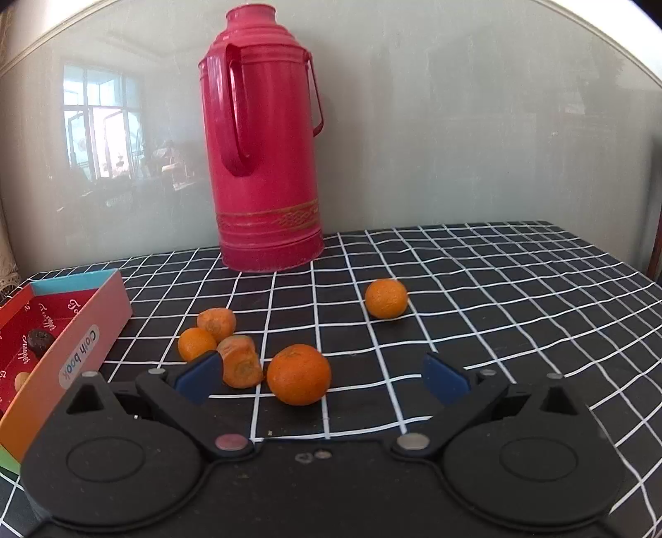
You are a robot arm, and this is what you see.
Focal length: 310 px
Relative to the smaller orange at <386, 298>, which way is the tall red thermos in the photo: right or left?
=> Left.
Answer up or down. In the frame, which way is the tall red thermos from the smaller orange at <386, 298>?
=> Up.
Looking at this image, is the smaller orange at <386, 298> narrow enough for a gripper whose fingers open to 0.8 inches?
=> No.
